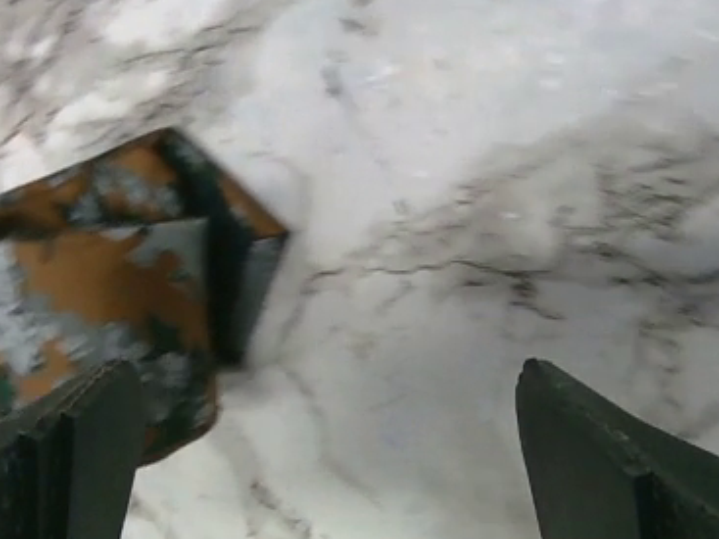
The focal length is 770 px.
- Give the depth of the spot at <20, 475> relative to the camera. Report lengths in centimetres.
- roughly 9.5 centimetres
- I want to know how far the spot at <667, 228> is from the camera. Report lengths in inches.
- roughly 6.4 inches
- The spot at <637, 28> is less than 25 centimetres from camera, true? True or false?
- true
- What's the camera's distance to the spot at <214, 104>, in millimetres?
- roughly 232 millimetres
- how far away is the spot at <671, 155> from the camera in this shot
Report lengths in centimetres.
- roughly 15.7 centimetres
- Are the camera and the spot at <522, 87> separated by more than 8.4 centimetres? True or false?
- true
